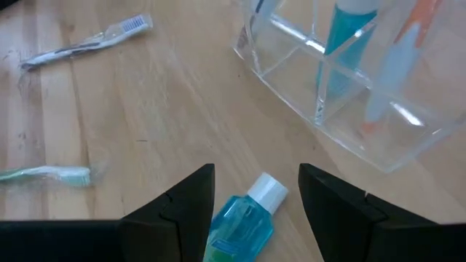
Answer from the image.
[request] If the robot was trying to centre the blue-and-white toothbrush located at x=136, y=25, did its aim overshoot to the left?
[reply] no
[request] In a mirror-image copy of the picture, is the white cap located at x=267, y=192 farther right than the blue-and-white toothbrush located at x=136, y=25?
[reply] no
[request] Pulling a blind down over this picture from the top, which disappears first: the white cap located at x=267, y=192 or the blue-and-white toothbrush located at x=136, y=25?
[reply] the blue-and-white toothbrush
